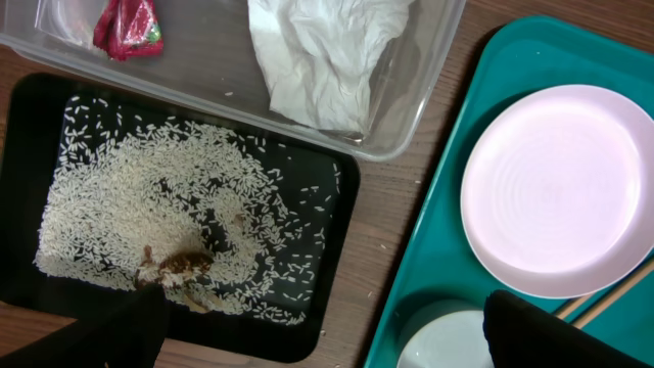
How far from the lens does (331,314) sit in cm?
31.9

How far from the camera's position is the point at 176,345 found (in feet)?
1.043

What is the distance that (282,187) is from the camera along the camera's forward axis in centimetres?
29.8

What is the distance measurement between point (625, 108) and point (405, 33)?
20.1 centimetres

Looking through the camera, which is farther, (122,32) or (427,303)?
(427,303)

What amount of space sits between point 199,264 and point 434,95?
0.837ft

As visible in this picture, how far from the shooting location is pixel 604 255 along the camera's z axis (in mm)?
309

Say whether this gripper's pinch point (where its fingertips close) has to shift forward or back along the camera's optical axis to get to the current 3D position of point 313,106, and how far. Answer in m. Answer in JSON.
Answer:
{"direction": "forward", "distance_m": 0.180}

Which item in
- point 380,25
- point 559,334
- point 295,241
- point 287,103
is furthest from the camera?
point 295,241

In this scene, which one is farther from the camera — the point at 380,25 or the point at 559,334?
the point at 380,25

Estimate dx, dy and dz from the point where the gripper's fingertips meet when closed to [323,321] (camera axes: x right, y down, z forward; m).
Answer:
(-0.004, 0.096, 0.221)

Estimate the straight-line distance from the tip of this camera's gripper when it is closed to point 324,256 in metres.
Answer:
0.215

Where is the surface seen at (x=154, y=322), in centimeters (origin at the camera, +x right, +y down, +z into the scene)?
(-4.6, 3.7, 8.8)

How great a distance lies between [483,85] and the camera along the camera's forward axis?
0.293 meters

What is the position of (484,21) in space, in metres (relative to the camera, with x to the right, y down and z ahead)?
(0.137, -0.143, 0.289)

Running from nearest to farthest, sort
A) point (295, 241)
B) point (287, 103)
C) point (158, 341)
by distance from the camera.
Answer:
1. point (158, 341)
2. point (287, 103)
3. point (295, 241)

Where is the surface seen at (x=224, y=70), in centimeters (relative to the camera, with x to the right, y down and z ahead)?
(-8.9, -9.9, 28.5)

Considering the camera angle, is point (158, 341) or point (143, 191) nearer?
point (158, 341)

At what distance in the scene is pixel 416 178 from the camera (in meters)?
0.304

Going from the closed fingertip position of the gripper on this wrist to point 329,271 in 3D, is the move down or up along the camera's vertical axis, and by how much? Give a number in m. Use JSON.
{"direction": "down", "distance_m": 0.046}

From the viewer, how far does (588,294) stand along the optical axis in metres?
0.319

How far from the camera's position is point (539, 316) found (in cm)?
7.5

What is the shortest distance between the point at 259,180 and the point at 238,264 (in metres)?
0.080

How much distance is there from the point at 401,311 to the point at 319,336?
0.271 feet

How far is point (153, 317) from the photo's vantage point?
8.7 cm

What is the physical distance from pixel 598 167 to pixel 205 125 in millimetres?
356

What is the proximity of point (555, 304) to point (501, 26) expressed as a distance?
267mm
